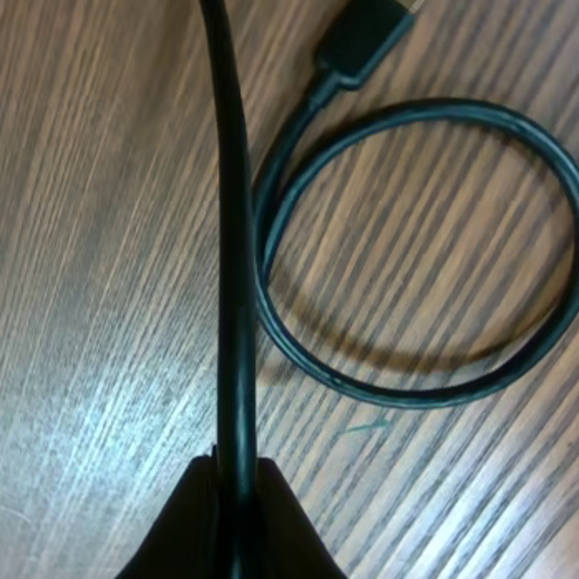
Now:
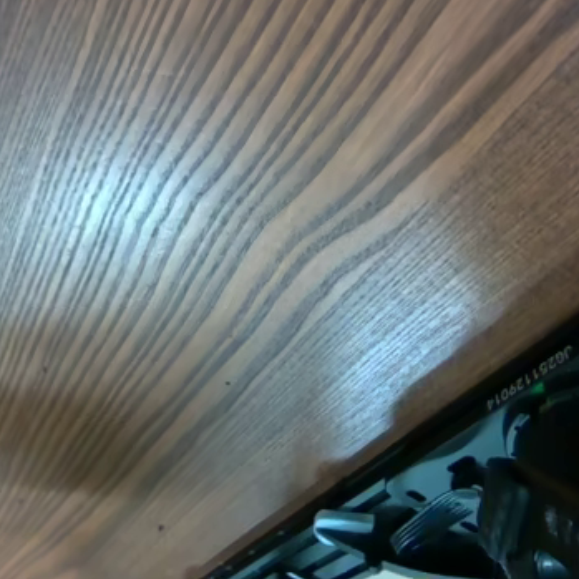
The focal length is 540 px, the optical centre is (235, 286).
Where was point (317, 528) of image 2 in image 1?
out of view
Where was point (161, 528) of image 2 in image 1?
out of view
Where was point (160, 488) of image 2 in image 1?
out of view
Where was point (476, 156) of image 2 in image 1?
out of view
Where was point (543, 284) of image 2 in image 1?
out of view
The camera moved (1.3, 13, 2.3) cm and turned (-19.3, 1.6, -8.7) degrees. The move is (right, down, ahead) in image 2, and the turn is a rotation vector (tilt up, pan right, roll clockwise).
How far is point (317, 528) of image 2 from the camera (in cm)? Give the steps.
Same point in image 1: out of view, so can't triangulate
Depth ≈ 32.5 cm
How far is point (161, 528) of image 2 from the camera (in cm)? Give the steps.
Same point in image 1: out of view, so can't triangulate
Depth ≈ 42.0 cm
